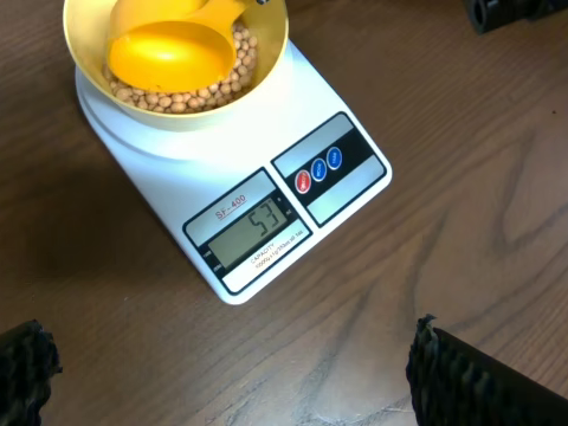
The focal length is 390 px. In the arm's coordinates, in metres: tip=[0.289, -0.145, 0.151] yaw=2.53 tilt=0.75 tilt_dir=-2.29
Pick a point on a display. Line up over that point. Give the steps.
Display: at (247, 232)
Going straight down, the gripper lands at: (210, 335)
Offset right in the picture ~ 0.022 m
Offset up in the picture ~ 0.063 m
Picture right, in the arm's axes = (cos(yaw), sin(yaw)) = (cos(2.53), sin(2.53)) = (-0.819, 0.574)
Picture up, in the arm's axes = (-sin(yaw), cos(yaw)) = (-0.574, -0.819)
Move = offset right * picture right + offset up * picture up = 0.022 * (-0.819, 0.574) + 0.063 * (-0.574, -0.819) = (-0.054, -0.039) m
Target = tip + move = (0.289, -0.145) + (-0.054, -0.039) = (0.235, -0.184) m
Length of the move = sqrt((-0.054)**2 + (-0.039)**2) = 0.067 m
Lined up already (within 0.02 m)? 0.067 >= 0.02, so no
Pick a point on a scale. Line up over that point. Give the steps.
Scale: at (156, 160)
Going straight down, the gripper lands at: (210, 335)
Offset right in the picture ~ -0.037 m
Offset up in the picture ~ 0.106 m
Picture right, in the arm's axes = (cos(yaw), sin(yaw)) = (cos(2.53), sin(2.53)) = (-0.819, 0.574)
Picture up, in the arm's axes = (-sin(yaw), cos(yaw)) = (-0.574, -0.819)
Move = offset right * picture right + offset up * picture up = -0.037 * (-0.819, 0.574) + 0.106 * (-0.574, -0.819) = (-0.031, -0.108) m
Target = tip + move = (0.289, -0.145) + (-0.031, -0.108) = (0.258, -0.253) m
Length of the move = sqrt((-0.031)**2 + (-0.108)**2) = 0.112 m
Lined up already (within 0.02 m)? 0.112 >= 0.02, so no
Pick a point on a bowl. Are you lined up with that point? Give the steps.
Bowl: at (85, 59)
Going straight down, the gripper lands at: (210, 335)
Offset right in the picture ~ -0.073 m
Offset up in the picture ~ 0.141 m
Picture right, in the arm's axes = (cos(yaw), sin(yaw)) = (cos(2.53), sin(2.53)) = (-0.819, 0.574)
Picture up, in the arm's axes = (-sin(yaw), cos(yaw)) = (-0.574, -0.819)
Move = offset right * picture right + offset up * picture up = -0.073 * (-0.819, 0.574) + 0.141 * (-0.574, -0.819) = (-0.021, -0.157) m
Target = tip + move = (0.289, -0.145) + (-0.021, -0.157) = (0.268, -0.302) m
Length of the move = sqrt((-0.021)**2 + (-0.157)**2) = 0.158 m
Lined up (within 0.02 m)? 0.158 >= 0.02, so no
